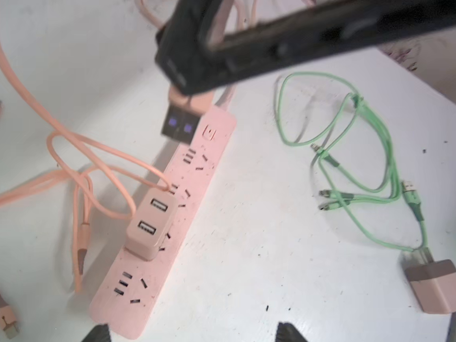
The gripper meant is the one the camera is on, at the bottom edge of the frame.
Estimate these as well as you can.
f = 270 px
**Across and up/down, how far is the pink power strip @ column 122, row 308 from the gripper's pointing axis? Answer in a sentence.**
It's 2.2 in left and 3.1 in down in the gripper's frame.

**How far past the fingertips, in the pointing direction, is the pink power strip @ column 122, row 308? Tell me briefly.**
3.1 in or so.

